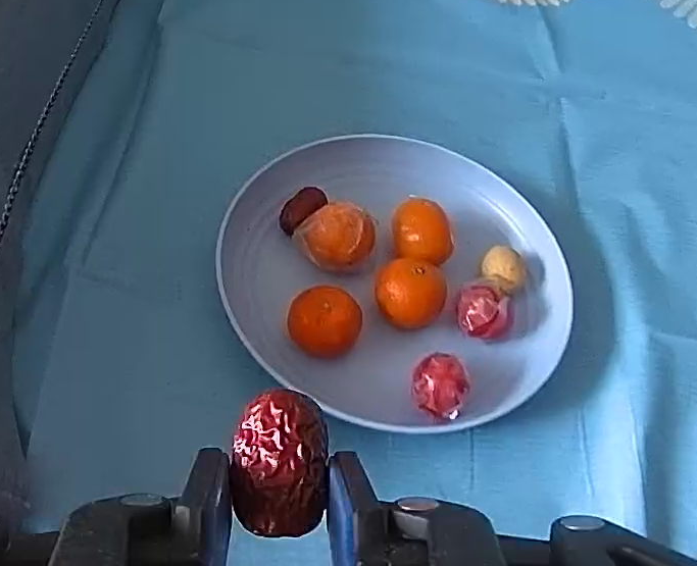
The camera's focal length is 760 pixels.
The distance between the lens and the red date at (280, 461) is 14cm.
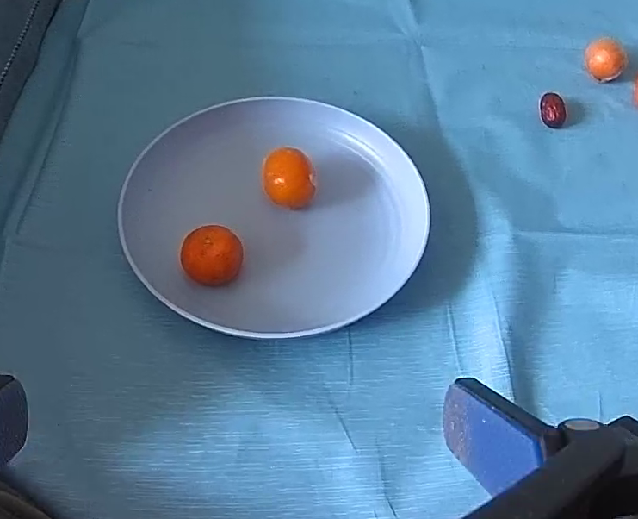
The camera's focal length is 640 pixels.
The distance between the lens and the pale blue plate at (371, 290) is 39cm.
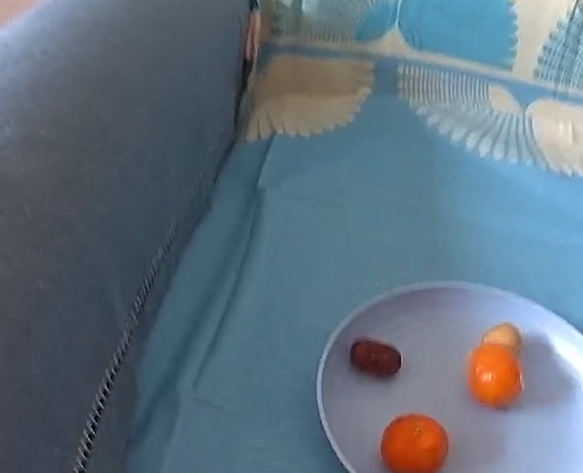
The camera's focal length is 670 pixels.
The distance between the lens and the small yellowish fruit at (503, 337) is 42cm.
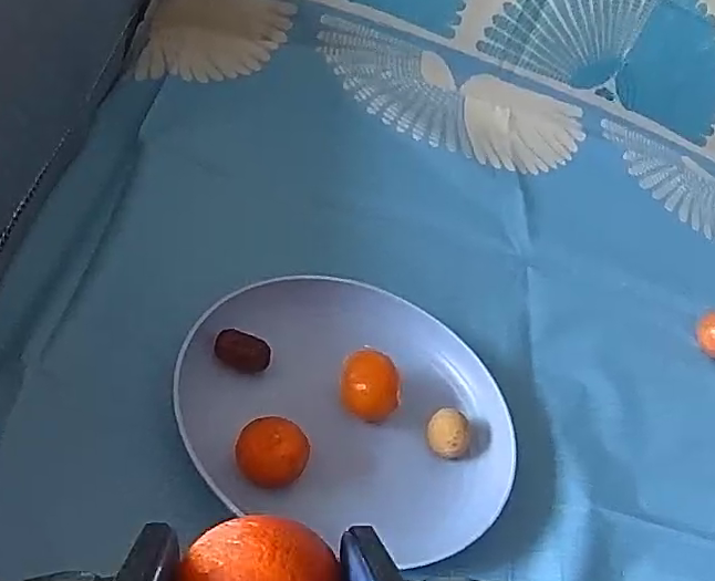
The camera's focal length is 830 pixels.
The distance between the lens and the yellowish fruit at (448, 432) is 47cm.
